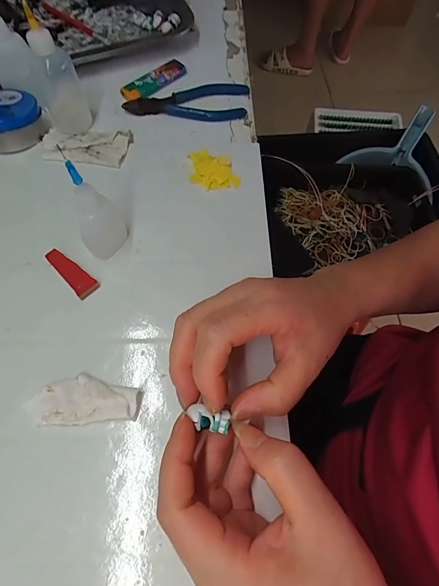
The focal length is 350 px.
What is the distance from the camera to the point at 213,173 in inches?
12.57

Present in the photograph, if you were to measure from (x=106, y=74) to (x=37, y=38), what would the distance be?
0.108m

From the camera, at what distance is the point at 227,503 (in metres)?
0.195

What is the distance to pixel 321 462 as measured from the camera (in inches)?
13.56

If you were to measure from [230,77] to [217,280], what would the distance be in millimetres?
253

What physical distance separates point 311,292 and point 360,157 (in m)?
0.524

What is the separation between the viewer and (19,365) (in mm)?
252

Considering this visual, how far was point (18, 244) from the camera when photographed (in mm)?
294

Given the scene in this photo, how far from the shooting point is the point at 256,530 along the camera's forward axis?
7.52 inches

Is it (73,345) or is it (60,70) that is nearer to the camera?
(73,345)

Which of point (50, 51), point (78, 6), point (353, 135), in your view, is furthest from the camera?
point (353, 135)

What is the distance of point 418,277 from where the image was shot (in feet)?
0.873

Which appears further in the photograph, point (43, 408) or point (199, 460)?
point (43, 408)

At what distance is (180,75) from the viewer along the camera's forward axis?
1.278 feet

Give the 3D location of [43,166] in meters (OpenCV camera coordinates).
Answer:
(-0.161, -0.117, 0.323)

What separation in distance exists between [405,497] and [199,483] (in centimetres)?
15.6

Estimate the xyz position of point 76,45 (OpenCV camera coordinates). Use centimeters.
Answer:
(-16.8, -28.9, 41.1)

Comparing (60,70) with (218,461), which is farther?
(60,70)

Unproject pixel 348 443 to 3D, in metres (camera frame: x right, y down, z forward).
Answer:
(0.125, 0.146, 0.341)

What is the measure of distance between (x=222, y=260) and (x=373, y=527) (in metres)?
0.247

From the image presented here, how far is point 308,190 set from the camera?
65.0cm

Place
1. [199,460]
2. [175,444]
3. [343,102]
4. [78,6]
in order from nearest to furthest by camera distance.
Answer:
[175,444], [199,460], [78,6], [343,102]

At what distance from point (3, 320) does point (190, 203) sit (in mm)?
177
